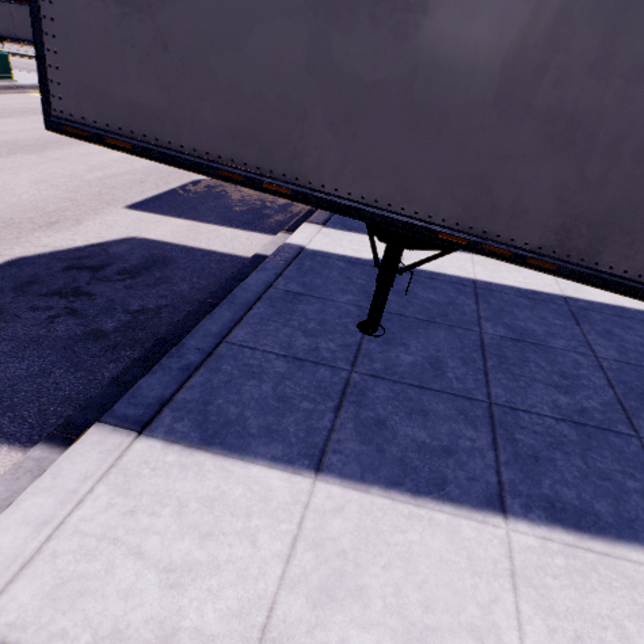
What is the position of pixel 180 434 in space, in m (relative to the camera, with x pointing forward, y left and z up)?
(3.14, 0.98, -0.79)

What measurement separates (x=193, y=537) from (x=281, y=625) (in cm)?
68

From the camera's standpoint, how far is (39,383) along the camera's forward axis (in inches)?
152

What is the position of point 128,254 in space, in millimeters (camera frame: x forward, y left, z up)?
(6232, 2677, 950)

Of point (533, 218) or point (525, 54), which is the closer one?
point (525, 54)

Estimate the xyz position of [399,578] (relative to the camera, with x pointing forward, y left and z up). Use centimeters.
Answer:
(238, -43, -140)

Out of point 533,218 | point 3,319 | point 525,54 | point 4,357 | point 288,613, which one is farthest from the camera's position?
point 3,319

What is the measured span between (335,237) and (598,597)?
219 inches

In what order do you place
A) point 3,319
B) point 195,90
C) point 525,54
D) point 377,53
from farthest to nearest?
point 3,319 > point 195,90 > point 377,53 > point 525,54

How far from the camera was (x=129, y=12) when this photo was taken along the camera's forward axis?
11.5ft

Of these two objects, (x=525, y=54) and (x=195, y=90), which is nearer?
(x=525, y=54)

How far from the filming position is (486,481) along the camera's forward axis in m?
2.99

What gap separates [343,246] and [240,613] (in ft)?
17.1

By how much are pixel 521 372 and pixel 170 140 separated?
395 centimetres

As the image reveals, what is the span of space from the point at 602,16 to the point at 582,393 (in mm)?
3041

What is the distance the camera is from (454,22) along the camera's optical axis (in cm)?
296

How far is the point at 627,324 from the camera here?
17.4 feet

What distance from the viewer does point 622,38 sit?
2.75 meters

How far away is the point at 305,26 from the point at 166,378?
293cm

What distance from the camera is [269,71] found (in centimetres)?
344

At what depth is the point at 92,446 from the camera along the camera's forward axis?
2961mm

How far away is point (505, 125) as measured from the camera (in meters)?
3.18

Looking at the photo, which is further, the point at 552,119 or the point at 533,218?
the point at 533,218
